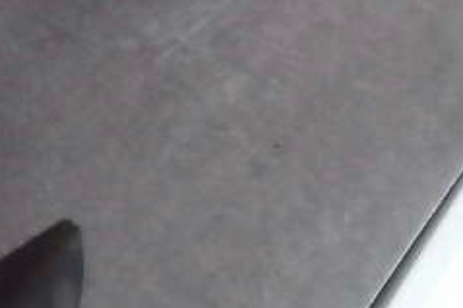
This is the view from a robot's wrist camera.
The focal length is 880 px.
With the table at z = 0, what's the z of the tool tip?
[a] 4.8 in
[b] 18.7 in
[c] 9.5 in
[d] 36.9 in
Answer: [c]
